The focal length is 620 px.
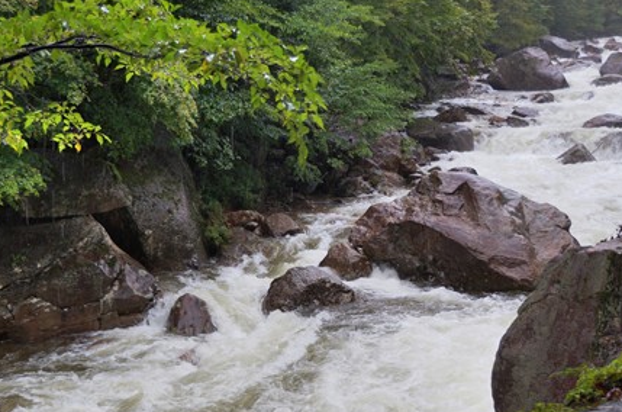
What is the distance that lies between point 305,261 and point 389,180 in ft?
21.6

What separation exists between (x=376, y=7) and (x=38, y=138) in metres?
13.5

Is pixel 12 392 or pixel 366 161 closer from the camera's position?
pixel 12 392

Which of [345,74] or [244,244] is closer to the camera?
[244,244]

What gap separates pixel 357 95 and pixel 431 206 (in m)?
4.96

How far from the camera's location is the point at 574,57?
40.6 metres

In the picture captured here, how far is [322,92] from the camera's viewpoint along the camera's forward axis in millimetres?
15610

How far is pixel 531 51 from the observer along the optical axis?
104 feet

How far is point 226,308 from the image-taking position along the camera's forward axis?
1051cm

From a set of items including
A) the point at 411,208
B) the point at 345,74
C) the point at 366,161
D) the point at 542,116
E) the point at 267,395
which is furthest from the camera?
the point at 542,116

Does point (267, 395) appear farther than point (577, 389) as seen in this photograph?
Yes

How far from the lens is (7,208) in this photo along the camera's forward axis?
1015 cm

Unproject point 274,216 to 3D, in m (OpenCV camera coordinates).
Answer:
(-0.85, 0.25, 14.38)

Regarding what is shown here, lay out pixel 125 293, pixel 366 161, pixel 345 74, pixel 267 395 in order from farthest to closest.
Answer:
pixel 366 161 > pixel 345 74 > pixel 125 293 > pixel 267 395

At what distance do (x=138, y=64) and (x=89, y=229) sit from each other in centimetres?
820

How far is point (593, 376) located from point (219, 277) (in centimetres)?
875

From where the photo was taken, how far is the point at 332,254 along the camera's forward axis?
11.9 metres

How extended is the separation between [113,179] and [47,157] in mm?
1220

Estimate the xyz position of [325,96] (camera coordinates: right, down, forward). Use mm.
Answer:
(365, -2788, 15625)

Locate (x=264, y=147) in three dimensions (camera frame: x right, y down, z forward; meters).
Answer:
(-1.23, -1.55, 16.17)

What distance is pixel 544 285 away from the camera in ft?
20.6

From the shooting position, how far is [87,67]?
9723 mm

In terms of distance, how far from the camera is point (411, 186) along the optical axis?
60.3 feet
